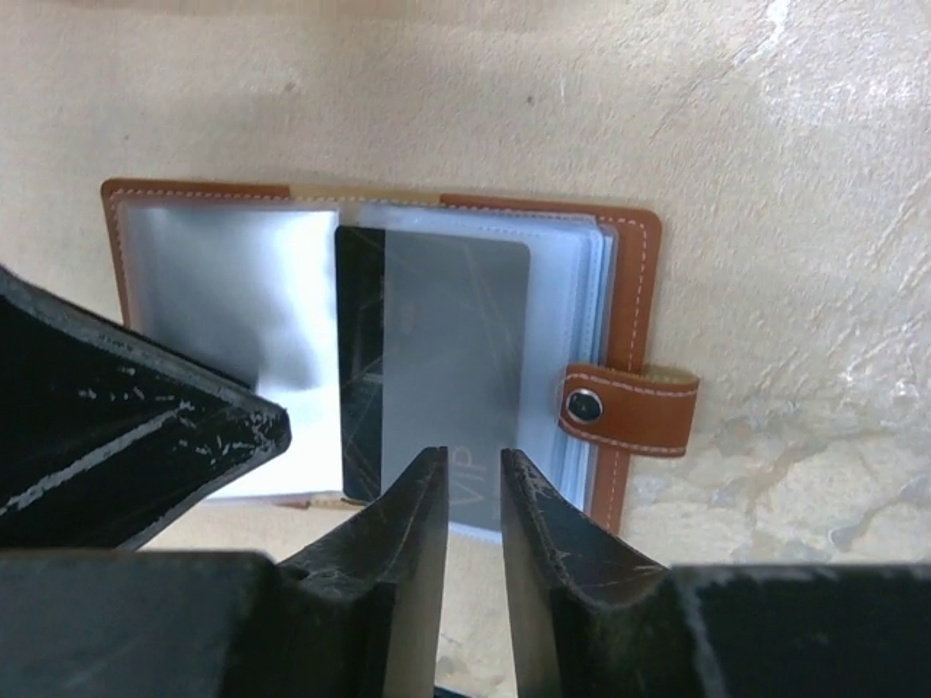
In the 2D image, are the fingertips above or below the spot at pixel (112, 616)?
In the 2D image, the fingertips are above the spot at pixel (112, 616).
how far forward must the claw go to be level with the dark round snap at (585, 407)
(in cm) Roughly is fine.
The remaining forward travel before the fingers are even with the dark round snap at (585, 407) is 2 cm.
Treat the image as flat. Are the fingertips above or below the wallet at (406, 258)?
The fingertips appear below the wallet at (406, 258) in the image.
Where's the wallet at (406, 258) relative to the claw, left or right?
Horizontally, the wallet at (406, 258) is offset from the gripper to the left.
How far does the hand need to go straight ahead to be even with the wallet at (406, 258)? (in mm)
To be level with the wallet at (406, 258), the gripper must still advance 52 mm.
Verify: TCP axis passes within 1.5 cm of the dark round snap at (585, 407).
No.
